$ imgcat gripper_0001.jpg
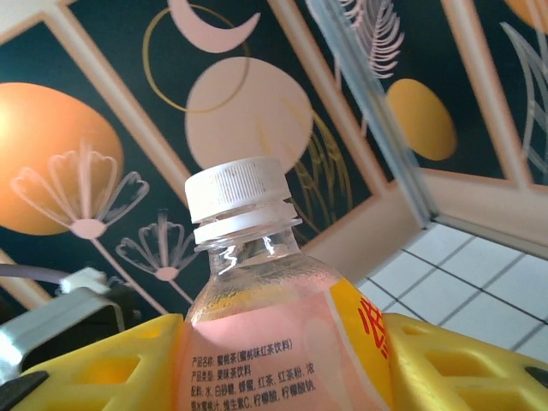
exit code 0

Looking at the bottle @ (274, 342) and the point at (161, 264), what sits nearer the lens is the bottle @ (274, 342).
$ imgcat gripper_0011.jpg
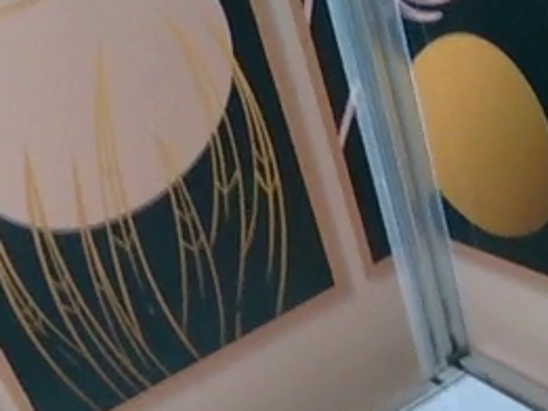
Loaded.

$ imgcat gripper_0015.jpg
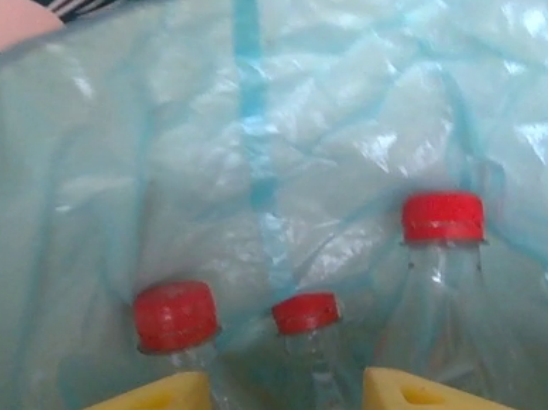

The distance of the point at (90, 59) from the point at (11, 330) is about 7.5 centimeters.
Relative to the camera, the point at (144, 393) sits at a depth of 8.2 centimeters.
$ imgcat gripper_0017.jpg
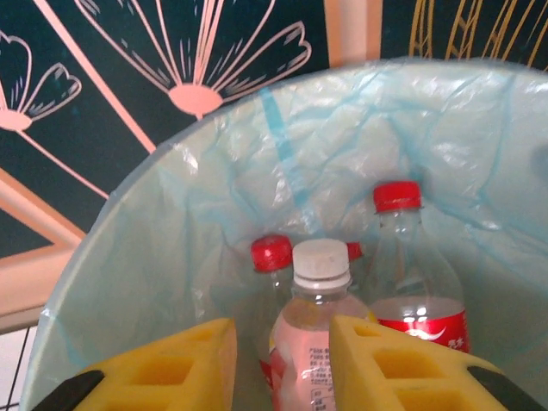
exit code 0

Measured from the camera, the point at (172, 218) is 18.1 centimeters away.
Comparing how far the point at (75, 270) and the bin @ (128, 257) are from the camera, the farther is the bin @ (128, 257).
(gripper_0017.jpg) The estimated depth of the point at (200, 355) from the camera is 6.9 centimeters.
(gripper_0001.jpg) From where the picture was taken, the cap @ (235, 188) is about 9.0 centimeters away.
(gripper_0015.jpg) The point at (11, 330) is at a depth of 14.9 centimeters.
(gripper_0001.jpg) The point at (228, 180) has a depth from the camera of 9.0 centimeters.
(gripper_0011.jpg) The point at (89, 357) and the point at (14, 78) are 24.5 centimeters apart.
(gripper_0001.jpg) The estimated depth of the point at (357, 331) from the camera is 7.6 centimeters.
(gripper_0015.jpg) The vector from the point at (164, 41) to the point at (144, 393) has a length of 10.2 centimeters.
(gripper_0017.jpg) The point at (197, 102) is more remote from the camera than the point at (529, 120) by 13.1 centimeters.
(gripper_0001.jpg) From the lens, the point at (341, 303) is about 8.0 centimeters away.
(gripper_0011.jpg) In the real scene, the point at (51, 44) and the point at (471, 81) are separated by 32.9 centimeters, point to point.
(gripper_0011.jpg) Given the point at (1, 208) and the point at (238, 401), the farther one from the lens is the point at (238, 401).
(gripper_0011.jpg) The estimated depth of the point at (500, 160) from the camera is 70.6 centimeters.
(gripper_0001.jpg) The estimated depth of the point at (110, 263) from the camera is 65.5 centimeters.
